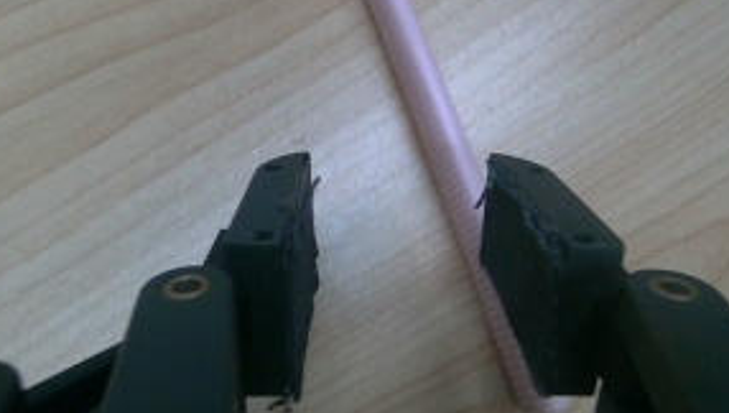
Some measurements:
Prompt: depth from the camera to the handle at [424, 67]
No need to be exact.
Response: About 14 cm

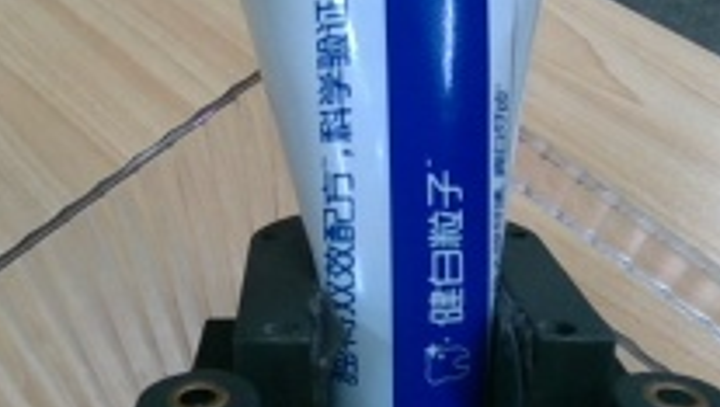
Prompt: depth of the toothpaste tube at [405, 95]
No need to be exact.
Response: About 8 cm

